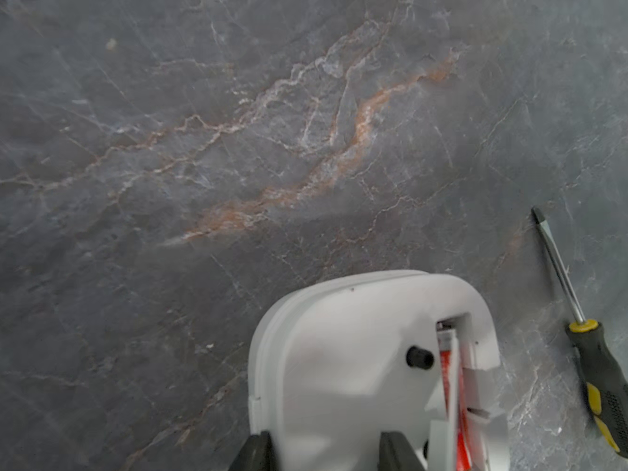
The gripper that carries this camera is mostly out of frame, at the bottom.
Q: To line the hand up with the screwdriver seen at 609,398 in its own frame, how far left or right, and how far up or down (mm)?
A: Right 174 millimetres, then down 60 millimetres.
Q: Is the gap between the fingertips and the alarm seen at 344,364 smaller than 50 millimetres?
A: Yep.
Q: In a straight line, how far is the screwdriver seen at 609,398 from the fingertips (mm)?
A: Around 199 millimetres.
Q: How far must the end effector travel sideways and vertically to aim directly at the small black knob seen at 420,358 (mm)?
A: Right 33 millimetres, then up 19 millimetres.
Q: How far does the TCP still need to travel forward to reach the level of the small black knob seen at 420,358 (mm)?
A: Around 19 millimetres.
